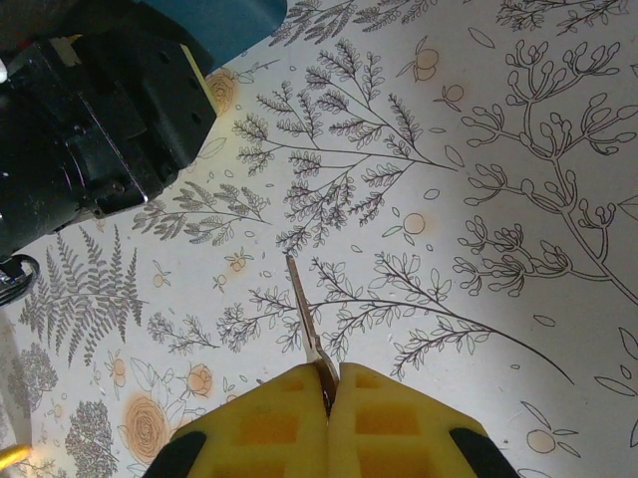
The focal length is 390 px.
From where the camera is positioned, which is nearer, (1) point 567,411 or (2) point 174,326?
(1) point 567,411

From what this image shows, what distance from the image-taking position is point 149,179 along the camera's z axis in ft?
0.476

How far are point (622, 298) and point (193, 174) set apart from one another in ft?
0.684

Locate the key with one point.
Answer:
(304, 309)

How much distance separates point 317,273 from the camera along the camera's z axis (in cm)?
18.2

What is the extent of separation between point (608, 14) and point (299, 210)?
13.9 cm

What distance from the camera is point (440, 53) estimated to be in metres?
0.160

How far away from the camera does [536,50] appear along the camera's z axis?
142mm

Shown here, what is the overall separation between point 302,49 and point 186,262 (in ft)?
0.435

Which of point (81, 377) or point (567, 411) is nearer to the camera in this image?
point (567, 411)

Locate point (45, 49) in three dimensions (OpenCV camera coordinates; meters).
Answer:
(-0.089, -0.061, 0.123)

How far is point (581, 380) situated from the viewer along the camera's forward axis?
12.9 cm

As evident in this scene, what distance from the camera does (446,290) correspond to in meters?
0.153

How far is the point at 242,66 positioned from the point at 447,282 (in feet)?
0.519

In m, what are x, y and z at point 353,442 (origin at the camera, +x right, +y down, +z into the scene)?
(0.005, 0.032, 0.060)

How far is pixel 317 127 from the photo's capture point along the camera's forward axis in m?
0.187

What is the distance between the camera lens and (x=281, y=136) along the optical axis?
0.198 meters

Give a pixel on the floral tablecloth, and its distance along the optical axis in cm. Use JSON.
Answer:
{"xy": [498, 149], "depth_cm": 14.7}

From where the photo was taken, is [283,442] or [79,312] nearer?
[283,442]
